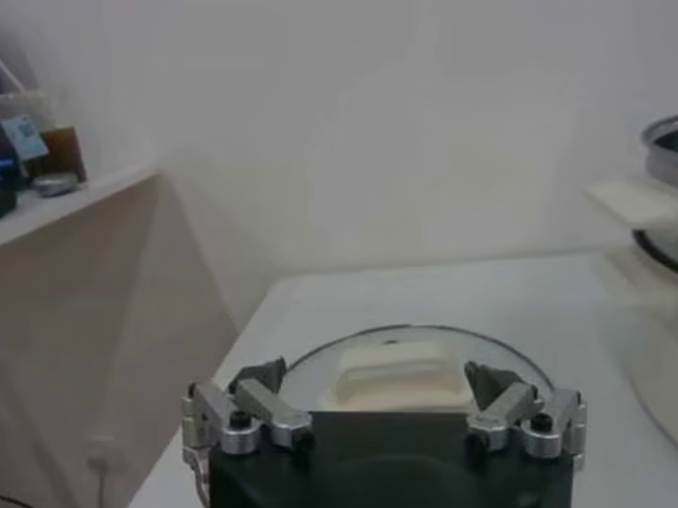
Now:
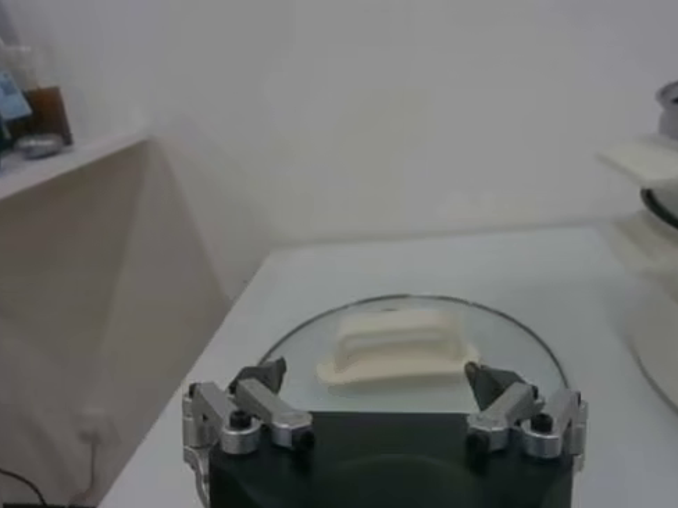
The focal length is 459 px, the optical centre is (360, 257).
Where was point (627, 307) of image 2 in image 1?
[626, 336]
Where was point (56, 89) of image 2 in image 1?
[71, 130]
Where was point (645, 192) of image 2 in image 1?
[635, 230]
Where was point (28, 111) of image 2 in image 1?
[45, 151]
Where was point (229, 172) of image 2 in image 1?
[236, 204]
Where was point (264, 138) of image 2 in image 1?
[269, 171]
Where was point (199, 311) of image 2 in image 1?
[206, 339]
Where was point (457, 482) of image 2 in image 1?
on the gripper
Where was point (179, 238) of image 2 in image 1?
[188, 268]
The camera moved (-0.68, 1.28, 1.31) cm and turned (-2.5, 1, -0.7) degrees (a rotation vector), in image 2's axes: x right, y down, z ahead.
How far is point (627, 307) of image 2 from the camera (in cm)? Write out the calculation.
In image 1: (626, 336)
Lens distortion: small
With the camera's turn undone = (626, 336) rotated by (2.5, -1, 0.7) degrees = (613, 318)
Disparity in x = 613 − 627 = -14 px
Pixels from centre = 613 − 360 = 253 px
Depth = (focal length × move right − pixels from centre × move ahead) ÷ disparity = (459 × (-0.68) − 253 × 1.31) ÷ (-14) = (-312.12 − 331.43) ÷ (-14) = -643.55 ÷ (-14) = 46.0 cm
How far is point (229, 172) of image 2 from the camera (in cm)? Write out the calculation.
In image 1: (236, 204)
Lens distortion: small
With the camera's turn undone = (236, 204) rotated by (2.5, -1, 0.7) degrees = (227, 182)
Disparity in y = 182 − 172 = 10 px
Pixels from centre = 182 − 257 = -75 px
Depth = (focal length × move down − pixels from centre × move ahead) ÷ disparity = (459 × 1.28 − (-75) × 1.31) ÷ 10 = (587.52 − (-98.25)) ÷ 10 = 685.77 ÷ 10 = 68.6 cm
